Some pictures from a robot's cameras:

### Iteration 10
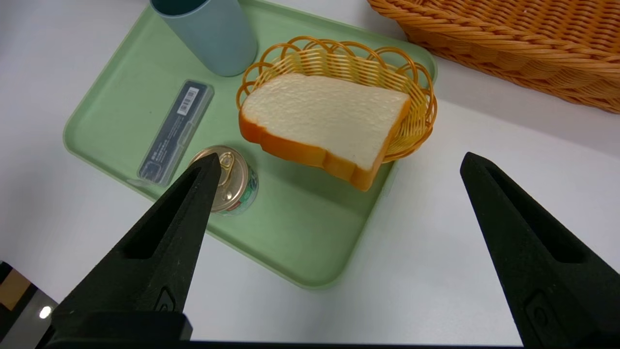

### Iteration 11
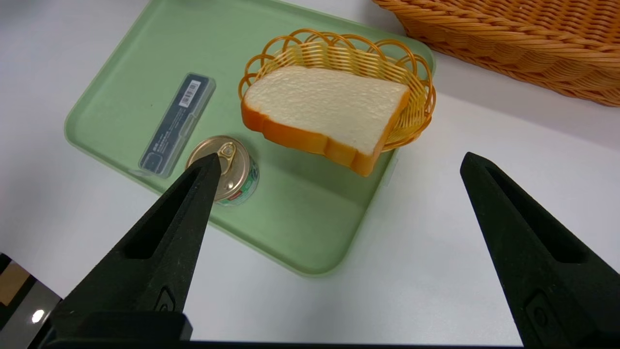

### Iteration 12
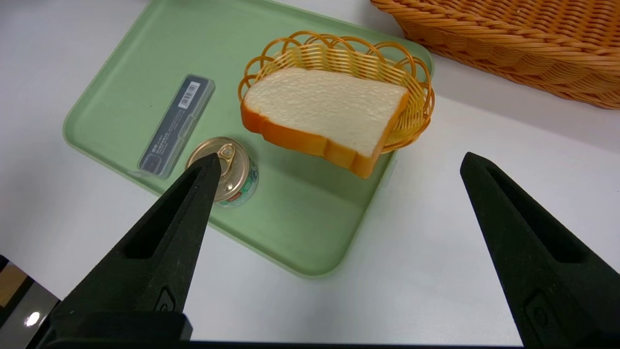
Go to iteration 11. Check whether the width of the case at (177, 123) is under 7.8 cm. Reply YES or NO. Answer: YES
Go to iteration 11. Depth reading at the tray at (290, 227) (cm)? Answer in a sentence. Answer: The tray at (290, 227) sits about 30.7 cm away.
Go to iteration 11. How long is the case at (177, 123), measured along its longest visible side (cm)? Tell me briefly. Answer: Estimated 12.8 cm.
